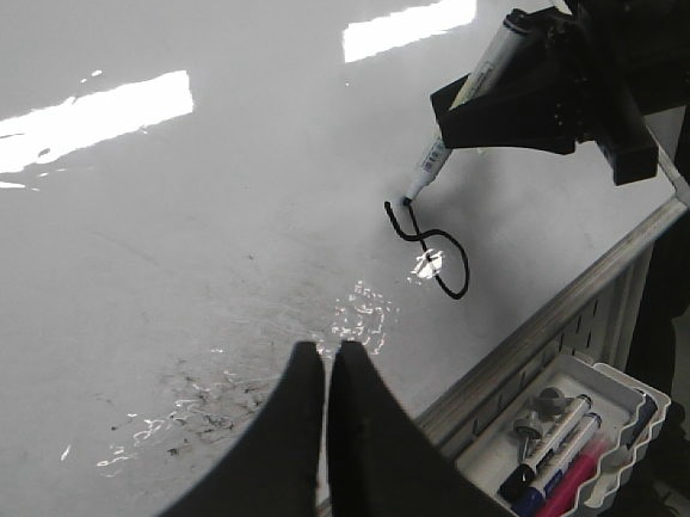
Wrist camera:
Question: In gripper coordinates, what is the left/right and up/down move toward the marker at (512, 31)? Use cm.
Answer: Go 10.3cm right and 5.3cm up.

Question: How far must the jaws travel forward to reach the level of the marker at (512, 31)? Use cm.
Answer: Approx. 23.1cm.

